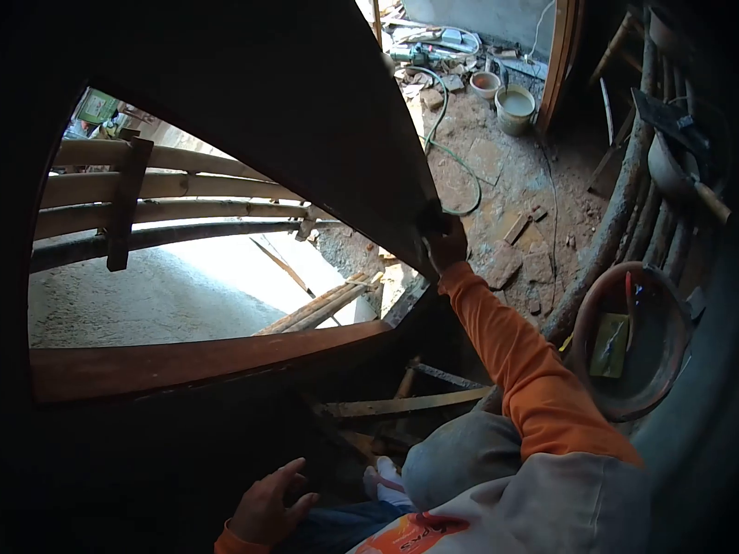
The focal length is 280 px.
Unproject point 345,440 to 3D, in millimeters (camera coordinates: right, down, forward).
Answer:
(-57, 429, 655)

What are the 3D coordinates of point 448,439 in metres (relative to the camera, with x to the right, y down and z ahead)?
(0.080, 0.155, 0.234)

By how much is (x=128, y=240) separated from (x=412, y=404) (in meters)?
0.885

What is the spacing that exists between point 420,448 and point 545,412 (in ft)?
0.443

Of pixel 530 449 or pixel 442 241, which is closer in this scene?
pixel 530 449

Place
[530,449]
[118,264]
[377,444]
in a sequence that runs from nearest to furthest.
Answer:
[530,449] < [118,264] < [377,444]

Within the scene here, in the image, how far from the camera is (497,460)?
0.197 m

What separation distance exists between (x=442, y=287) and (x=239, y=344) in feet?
1.411

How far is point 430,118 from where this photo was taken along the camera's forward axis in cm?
222.2

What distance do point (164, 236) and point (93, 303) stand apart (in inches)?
20.74

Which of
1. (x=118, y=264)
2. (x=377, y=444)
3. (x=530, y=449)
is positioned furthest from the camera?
(x=377, y=444)

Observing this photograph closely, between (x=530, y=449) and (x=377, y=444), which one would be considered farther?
(x=377, y=444)

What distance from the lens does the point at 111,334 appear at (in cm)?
62.5

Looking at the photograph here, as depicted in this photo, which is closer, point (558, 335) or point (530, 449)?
point (530, 449)

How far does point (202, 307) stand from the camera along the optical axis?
1182mm

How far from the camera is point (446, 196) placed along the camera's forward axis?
6.940 ft

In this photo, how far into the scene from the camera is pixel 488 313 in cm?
39.2

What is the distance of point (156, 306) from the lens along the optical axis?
0.903 metres

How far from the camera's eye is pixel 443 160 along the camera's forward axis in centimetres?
211.7

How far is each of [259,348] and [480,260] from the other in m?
1.777

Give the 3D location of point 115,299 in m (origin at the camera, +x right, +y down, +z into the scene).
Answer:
(-0.945, 0.077, 0.741)

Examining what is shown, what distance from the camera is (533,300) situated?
1.816m

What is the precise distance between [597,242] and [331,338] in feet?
2.607
